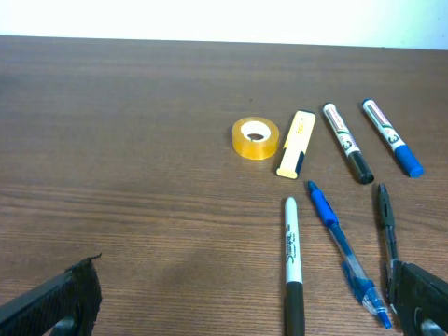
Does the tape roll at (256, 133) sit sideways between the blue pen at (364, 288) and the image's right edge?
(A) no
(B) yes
A

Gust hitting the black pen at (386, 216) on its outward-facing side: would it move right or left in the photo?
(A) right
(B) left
B

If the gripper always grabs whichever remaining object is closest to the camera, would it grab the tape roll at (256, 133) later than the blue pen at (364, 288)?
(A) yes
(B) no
A

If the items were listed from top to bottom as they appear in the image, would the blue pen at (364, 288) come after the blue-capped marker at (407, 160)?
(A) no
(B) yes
B

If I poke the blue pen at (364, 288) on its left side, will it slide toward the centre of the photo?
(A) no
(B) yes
A

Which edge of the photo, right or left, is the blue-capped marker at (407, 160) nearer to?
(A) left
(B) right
B

